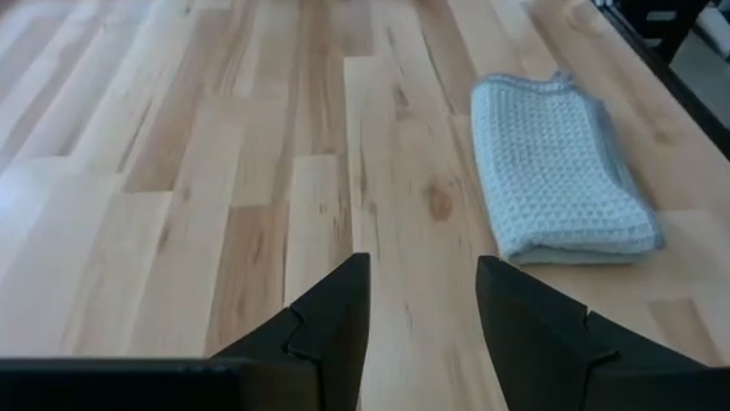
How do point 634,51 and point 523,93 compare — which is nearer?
point 523,93

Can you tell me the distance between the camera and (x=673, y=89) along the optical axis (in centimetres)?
41.3

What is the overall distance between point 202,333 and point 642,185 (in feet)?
1.144

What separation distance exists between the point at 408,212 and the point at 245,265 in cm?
12.3

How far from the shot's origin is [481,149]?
33.4 cm

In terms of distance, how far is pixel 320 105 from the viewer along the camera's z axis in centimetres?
41.0

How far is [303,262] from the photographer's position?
0.295 m

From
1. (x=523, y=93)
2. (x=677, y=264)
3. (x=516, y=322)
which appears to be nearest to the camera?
(x=516, y=322)

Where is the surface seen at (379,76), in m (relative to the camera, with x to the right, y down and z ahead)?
(0.016, -0.135, 0.441)

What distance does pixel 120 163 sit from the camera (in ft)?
1.174

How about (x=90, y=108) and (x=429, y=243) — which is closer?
(x=429, y=243)

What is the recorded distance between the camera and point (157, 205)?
0.327 metres

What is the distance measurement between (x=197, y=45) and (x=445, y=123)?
0.302 metres

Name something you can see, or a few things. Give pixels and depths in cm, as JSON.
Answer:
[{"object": "pale wooden plank tabletop", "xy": [163, 165], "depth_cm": 35.5}]

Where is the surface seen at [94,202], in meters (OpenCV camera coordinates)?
(-0.205, -0.002, 0.330)

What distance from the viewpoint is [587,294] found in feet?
0.902

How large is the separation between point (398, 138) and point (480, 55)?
0.175 metres

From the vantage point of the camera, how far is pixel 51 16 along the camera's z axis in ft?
1.766
